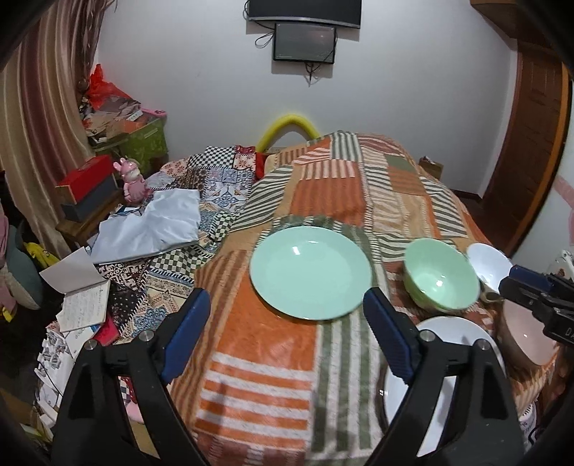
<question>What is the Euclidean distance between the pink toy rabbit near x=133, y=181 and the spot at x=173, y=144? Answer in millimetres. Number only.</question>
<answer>961</answer>
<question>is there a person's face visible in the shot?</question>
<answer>No, none visible.</answer>
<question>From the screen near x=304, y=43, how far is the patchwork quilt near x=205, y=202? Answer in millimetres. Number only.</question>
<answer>1187</answer>
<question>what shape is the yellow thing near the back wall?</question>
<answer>It's a curved arch.</answer>
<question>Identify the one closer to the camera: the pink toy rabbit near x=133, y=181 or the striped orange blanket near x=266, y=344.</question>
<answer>striped orange blanket</answer>
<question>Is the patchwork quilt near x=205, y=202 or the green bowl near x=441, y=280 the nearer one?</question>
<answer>green bowl</answer>
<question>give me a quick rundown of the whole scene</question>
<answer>A cluttered room with a large surface covered in striped and patterned fabric, with dishes in pale green, white and pink toward the middle and right. The left side has a folded light cloth, papers, a red box and a pink toy-like figure. Dark screens are mounted on the plain back wall, and there's a brown door on the right.</answer>
